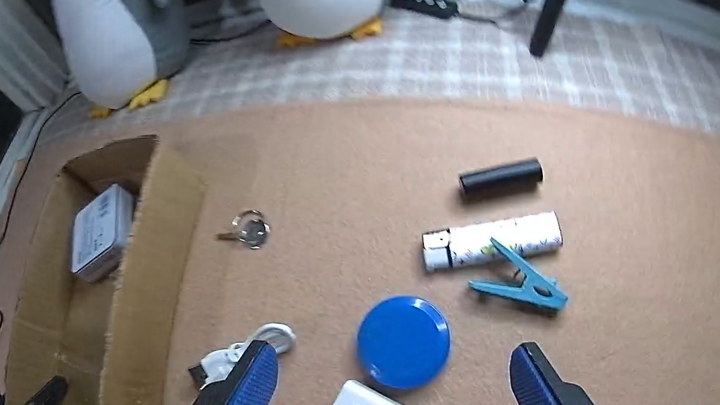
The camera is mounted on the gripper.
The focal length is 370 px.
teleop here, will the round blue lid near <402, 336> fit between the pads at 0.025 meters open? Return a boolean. False
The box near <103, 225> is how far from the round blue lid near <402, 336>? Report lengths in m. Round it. 0.25 meters.
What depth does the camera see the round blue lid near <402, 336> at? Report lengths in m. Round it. 0.19 meters.
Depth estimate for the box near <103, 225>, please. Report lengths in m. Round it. 0.23 meters.
